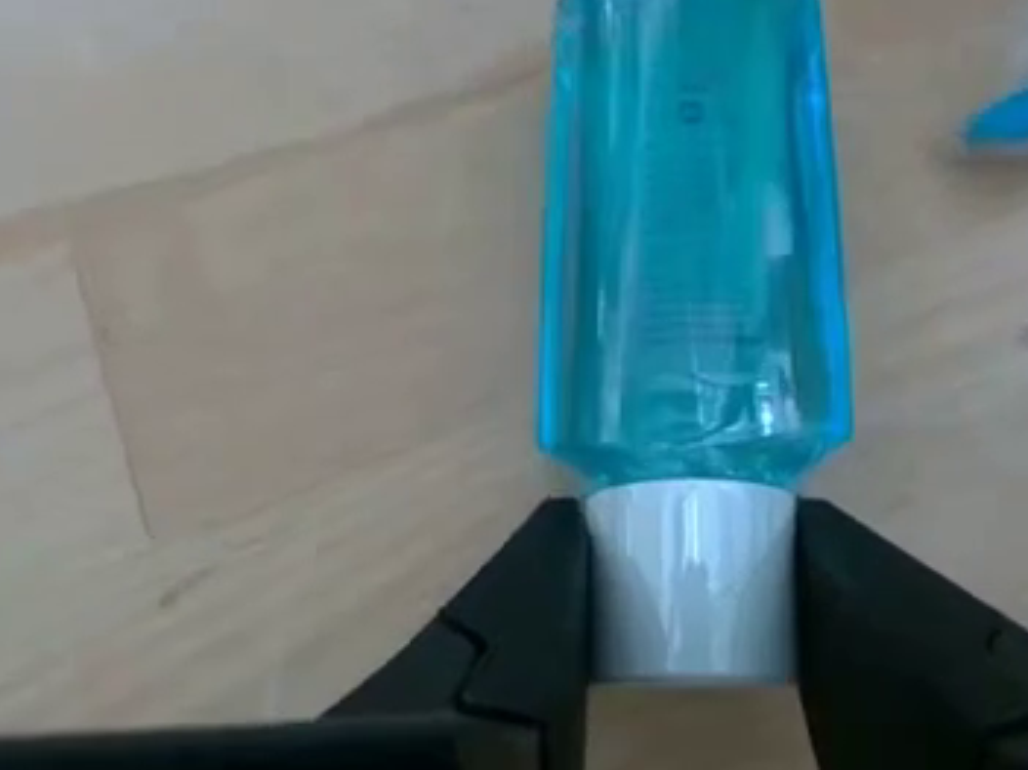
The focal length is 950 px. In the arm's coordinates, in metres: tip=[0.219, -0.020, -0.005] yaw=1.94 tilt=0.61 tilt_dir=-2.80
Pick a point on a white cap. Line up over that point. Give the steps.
White cap: at (692, 537)
Spot straight below the gripper: (692, 535)
Gap right in the picture ≈ -0.002 m
Gap up in the picture ≈ -0.002 m
Picture right, in the arm's axes = (cos(yaw), sin(yaw)) = (cos(1.94), sin(1.94)) = (-0.361, 0.933)
Picture up, in the arm's axes = (-sin(yaw), cos(yaw)) = (-0.933, -0.361)
Move = gap right × picture right + gap up × picture up = -0.002 × (-0.361, 0.933) + (-0.002) × (-0.933, -0.361) = (0.003, -0.001) m
Target = tip + move = (0.219, -0.020) + (0.003, -0.001) = (0.222, -0.021) m
Length of the move = √(0.003² + (-0.001)²) = 0.003 m
Lined up before moving (within 0.02 m)? 0.003 < 0.02, so yes
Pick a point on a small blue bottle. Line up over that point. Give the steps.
Small blue bottle: at (692, 282)
Spot straight below the gripper: (692, 535)
Gap right in the picture ≈ -0.002 m
Gap up in the picture ≈ 0.026 m
Picture right, in the arm's axes = (cos(yaw), sin(yaw)) = (cos(1.94), sin(1.94)) = (-0.361, 0.933)
Picture up, in the arm's axes = (-sin(yaw), cos(yaw)) = (-0.933, -0.361)
Move = gap right × picture right + gap up × picture up = -0.002 × (-0.361, 0.933) + 0.026 × (-0.933, -0.361) = (-0.024, -0.011) m
Target = tip + move = (0.219, -0.020) + (-0.024, -0.011) = (0.195, -0.031) m
Length of the move = √((-0.024)² + (-0.011)²) = 0.026 m
Lined up before moving (within 0.02 m)? 0.026 ≥ 0.02, so no
